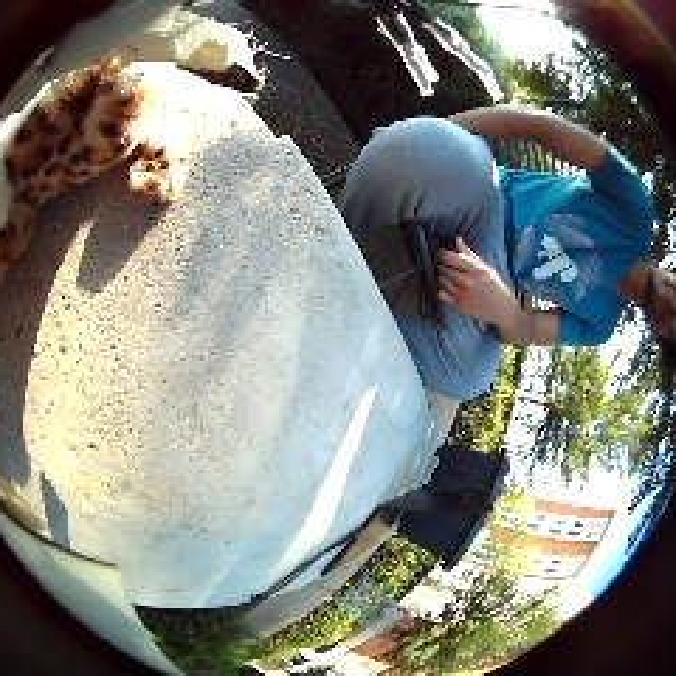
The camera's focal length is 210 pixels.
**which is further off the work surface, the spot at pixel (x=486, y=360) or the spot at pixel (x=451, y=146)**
the spot at pixel (x=486, y=360)

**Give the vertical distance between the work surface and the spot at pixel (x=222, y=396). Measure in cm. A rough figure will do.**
about 0 cm

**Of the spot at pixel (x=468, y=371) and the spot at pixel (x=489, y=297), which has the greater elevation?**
the spot at pixel (x=489, y=297)

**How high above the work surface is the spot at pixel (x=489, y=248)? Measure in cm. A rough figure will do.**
about 10 cm

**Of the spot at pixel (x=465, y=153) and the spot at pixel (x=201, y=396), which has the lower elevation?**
the spot at pixel (x=201, y=396)

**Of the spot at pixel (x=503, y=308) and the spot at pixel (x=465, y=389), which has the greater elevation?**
the spot at pixel (x=503, y=308)

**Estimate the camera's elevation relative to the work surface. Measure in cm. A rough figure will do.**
about 13 cm

